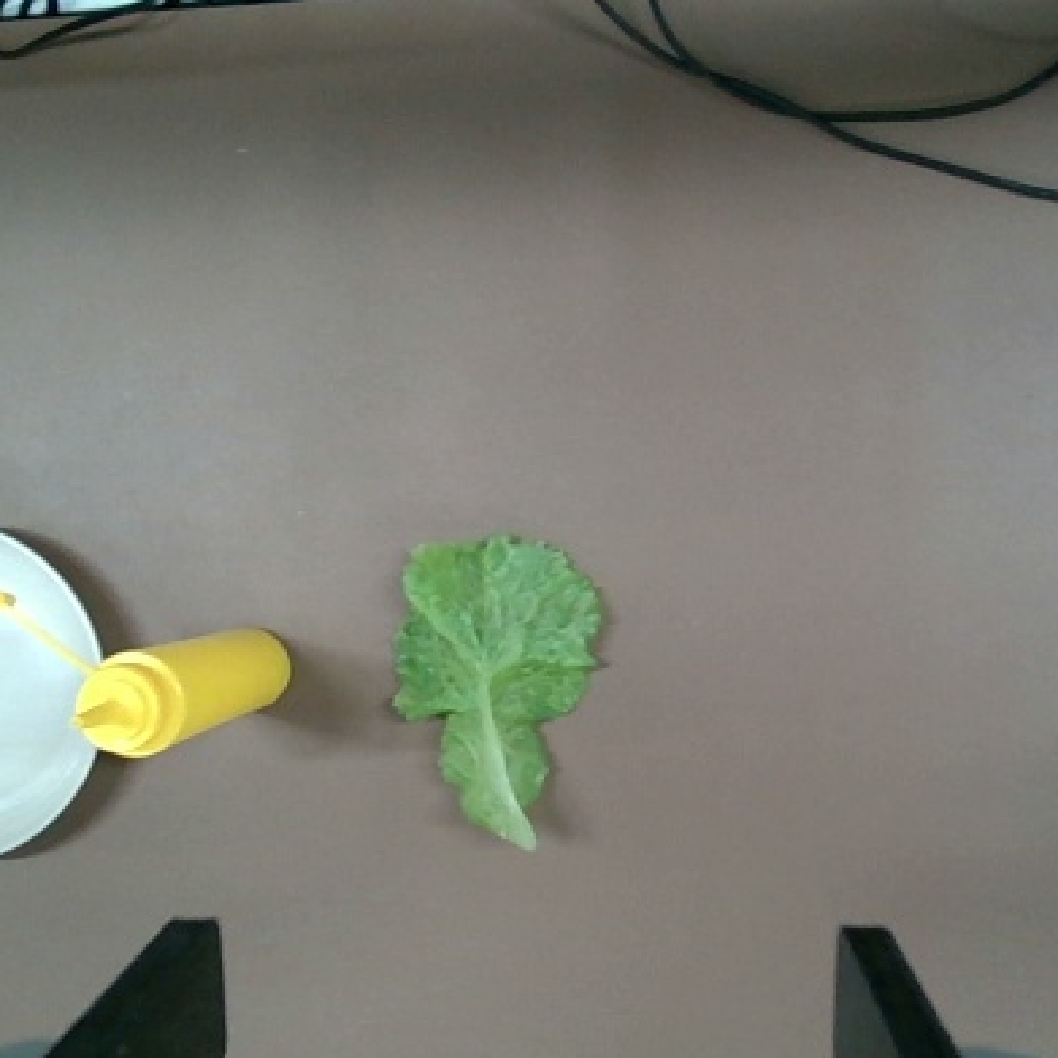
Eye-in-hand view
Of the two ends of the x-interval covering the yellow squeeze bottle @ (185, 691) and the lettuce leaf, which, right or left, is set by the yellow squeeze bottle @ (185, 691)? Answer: left
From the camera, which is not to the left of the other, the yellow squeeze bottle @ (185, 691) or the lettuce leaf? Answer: the lettuce leaf
